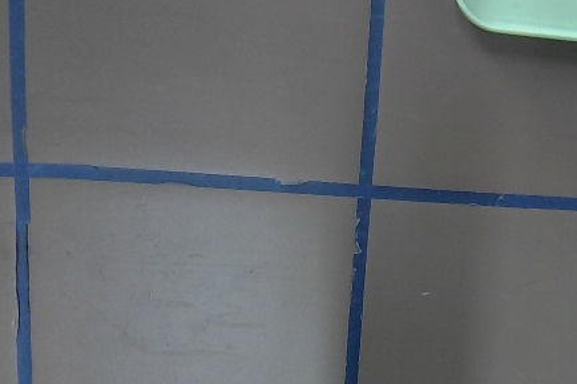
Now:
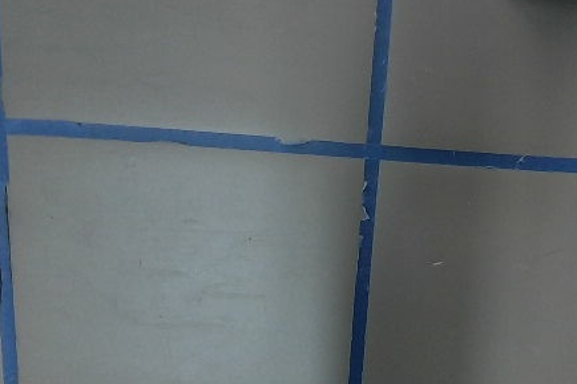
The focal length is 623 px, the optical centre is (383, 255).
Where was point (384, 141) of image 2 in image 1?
[375, 182]
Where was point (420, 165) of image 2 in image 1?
[408, 203]
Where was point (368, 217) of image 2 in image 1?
[361, 250]
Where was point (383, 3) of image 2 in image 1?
[373, 58]
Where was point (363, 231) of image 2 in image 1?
[356, 264]
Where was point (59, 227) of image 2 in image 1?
[75, 262]
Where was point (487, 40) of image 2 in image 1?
[468, 90]
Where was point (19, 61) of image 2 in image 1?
[42, 111]
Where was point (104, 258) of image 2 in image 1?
[116, 290]
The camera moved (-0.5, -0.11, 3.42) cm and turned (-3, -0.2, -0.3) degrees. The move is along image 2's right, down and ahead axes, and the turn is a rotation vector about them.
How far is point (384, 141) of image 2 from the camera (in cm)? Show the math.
Match in image 1: (375, 182)
Lens distortion: small
With the camera's turn undone = (375, 182) rotated by (3, 0.2, 0.3) degrees = (378, 149)
Disparity in y = 149 - 141 = 8 px, too small to triangulate
Depth by eye ≈ 41.1 cm
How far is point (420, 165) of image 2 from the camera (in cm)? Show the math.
Match in image 1: (408, 203)
Lens distortion: small
With the camera's turn undone = (408, 203) rotated by (3, 0.2, 0.3) degrees = (411, 170)
Disparity in x = 411 - 420 = -9 px, too small to triangulate
Depth by eye ≈ 41.6 cm
